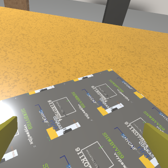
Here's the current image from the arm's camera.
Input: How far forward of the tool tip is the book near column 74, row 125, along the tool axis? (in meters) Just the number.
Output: 0.022
